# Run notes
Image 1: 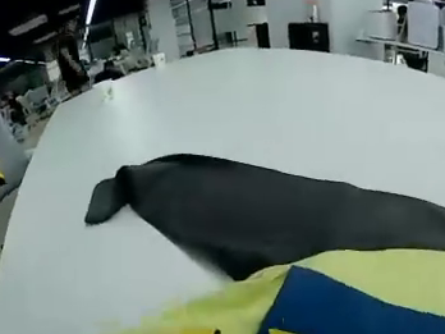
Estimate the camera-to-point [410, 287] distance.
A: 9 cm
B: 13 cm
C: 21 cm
B: 13 cm

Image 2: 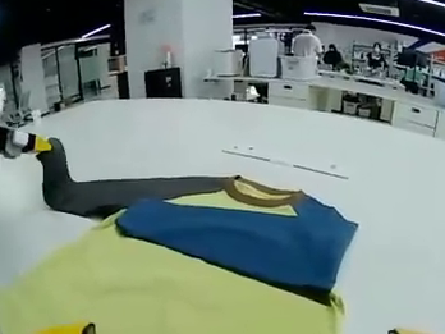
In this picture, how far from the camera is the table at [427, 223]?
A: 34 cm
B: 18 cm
A: 34 cm

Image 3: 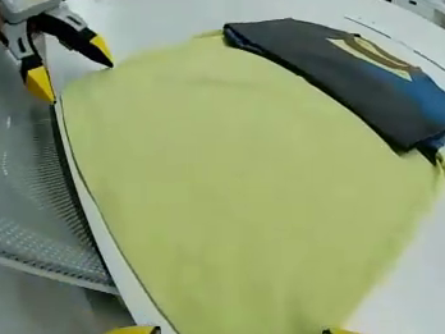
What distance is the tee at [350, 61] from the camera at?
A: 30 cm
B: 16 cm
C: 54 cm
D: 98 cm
A: 30 cm

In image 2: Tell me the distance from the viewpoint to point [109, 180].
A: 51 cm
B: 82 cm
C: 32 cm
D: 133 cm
A: 51 cm

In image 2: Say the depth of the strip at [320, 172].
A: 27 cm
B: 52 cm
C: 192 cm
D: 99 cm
B: 52 cm

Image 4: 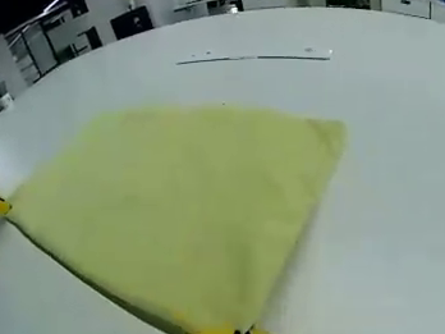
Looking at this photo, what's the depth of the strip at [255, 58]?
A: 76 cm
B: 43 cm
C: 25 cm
B: 43 cm

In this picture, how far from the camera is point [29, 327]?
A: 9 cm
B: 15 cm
B: 15 cm

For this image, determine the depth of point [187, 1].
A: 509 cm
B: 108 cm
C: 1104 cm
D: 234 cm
D: 234 cm

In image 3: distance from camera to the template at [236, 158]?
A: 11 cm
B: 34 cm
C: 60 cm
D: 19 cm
D: 19 cm

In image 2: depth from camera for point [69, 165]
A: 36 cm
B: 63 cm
B: 63 cm

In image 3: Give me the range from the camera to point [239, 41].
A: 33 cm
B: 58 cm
A: 33 cm

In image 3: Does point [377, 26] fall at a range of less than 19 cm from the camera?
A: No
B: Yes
A: No

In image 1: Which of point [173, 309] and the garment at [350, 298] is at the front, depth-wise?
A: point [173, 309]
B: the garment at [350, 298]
B: the garment at [350, 298]

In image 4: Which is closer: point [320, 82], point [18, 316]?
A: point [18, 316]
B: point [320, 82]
A: point [18, 316]

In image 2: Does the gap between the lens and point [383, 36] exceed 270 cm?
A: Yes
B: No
A: Yes

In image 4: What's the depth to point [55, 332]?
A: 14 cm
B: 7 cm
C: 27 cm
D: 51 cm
A: 14 cm

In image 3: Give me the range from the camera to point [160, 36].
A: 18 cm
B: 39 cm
B: 39 cm

